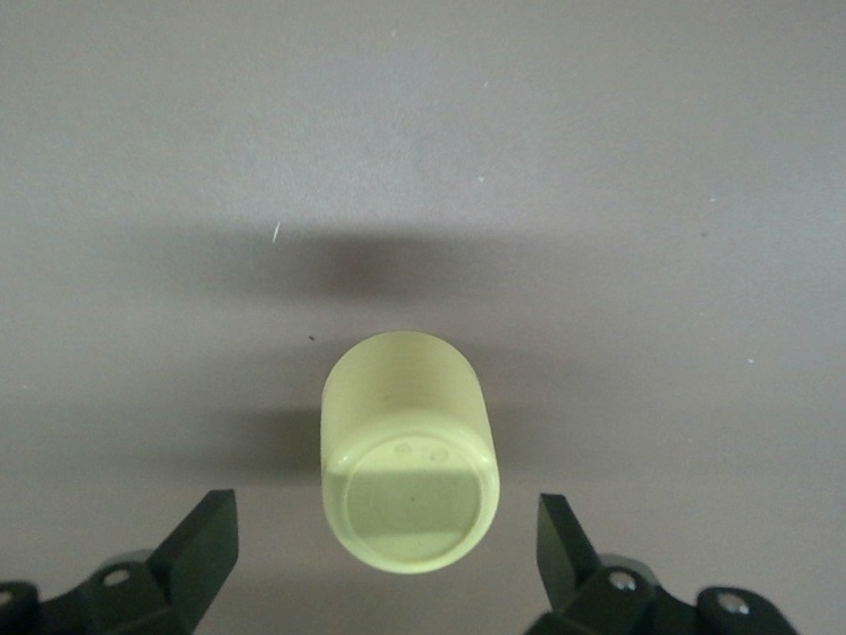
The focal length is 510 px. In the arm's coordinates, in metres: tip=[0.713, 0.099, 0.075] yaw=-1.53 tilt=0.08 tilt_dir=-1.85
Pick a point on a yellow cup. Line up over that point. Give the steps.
Yellow cup: pixel (406, 451)
Where the gripper would land: (392, 505)
Offset right in the picture ≈ 0.005 m
Offset up in the picture ≈ 0.022 m
Picture right, in the arm's axes = (cos(yaw), sin(yaw)) = (cos(-1.53), sin(-1.53)) = (0.041, -0.999)
Picture up, in the arm's axes = (-sin(yaw), cos(yaw)) = (0.999, 0.041)
Move = offset right × picture right + offset up × picture up = 0.005 × (0.041, -0.999) + 0.022 × (0.999, 0.041) = (0.022, -0.004) m
New position = tip + move = (0.713, 0.099) + (0.022, -0.004) = (0.735, 0.095) m
Length of the move = √(0.022² + (-0.004)²) = 0.022 m
Already lined up (within 0.02 m)? 0.022 ≥ 0.02, so no
